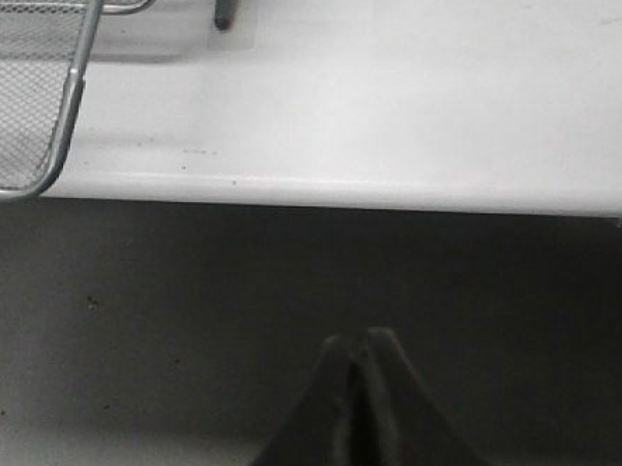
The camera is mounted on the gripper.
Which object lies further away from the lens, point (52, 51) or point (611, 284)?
Point (611, 284), I'd say.
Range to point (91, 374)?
Roughly 1111 mm.
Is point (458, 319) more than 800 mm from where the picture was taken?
Yep.
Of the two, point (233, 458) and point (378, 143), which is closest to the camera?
I'd say point (378, 143).
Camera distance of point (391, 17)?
The camera is 433 mm from point (391, 17).
